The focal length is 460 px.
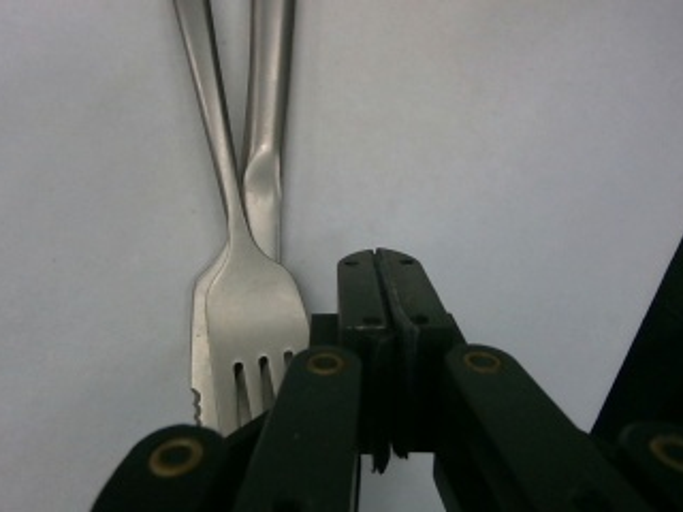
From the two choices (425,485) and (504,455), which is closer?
(504,455)

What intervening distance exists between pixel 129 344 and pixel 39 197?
4.3 centimetres

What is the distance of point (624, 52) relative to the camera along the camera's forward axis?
0.500 ft

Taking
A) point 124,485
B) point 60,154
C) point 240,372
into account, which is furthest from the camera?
point 60,154

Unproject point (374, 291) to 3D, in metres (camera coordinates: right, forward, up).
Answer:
(0.006, 0.087, -0.007)

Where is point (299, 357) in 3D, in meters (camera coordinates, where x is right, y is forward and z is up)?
(-0.006, 0.071, -0.016)

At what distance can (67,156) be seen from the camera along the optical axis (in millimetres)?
117

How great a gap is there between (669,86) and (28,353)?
20.3 centimetres

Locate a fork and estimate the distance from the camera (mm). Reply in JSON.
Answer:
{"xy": [248, 310], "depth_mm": 111}

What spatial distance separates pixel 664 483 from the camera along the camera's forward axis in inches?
1.96

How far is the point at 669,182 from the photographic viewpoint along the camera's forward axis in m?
0.145

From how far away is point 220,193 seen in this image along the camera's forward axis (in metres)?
0.120

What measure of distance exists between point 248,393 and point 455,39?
120mm

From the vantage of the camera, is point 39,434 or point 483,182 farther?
point 483,182

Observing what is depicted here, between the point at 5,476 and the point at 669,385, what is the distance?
173mm

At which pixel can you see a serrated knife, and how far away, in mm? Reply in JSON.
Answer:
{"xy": [267, 129], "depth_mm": 124}

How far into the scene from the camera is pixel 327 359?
7.1 centimetres

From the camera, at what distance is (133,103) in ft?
0.401

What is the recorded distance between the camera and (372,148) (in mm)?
131
